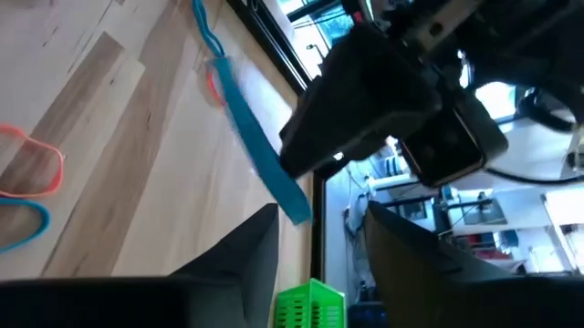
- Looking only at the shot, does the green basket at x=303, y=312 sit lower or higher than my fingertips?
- lower
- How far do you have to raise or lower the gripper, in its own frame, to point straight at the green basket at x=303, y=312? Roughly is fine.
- down 0.24 m
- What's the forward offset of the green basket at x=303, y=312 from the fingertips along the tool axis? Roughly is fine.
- 0.17 m
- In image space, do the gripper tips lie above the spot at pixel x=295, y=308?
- yes
